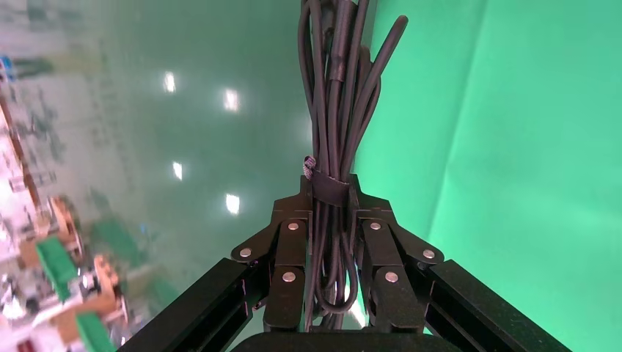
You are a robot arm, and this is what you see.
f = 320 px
[request] Please determine whether the point at x=594, y=223 is closer to the camera than the point at x=416, y=220. Write 1 for yes and 0 for no.
[reply] 1
[request] What's the camera depth reading for the point at x=376, y=20? Round it.
[reply] 13 inches
[request] Checking: how far is the point at x=481, y=64 from my camera right now? Round it.
[reply] 12 inches
[request] Can you tell how much farther the camera is from the point at x=449, y=32 than from the point at x=578, y=35? Round it.
[reply] 2 inches
[request] Tell me the distance from the viewpoint to the point at x=601, y=45. Round it.
[reply] 10 inches
[request] how far between the point at x=481, y=64 and the point at x=601, y=45
Round it.
[reply] 3 inches
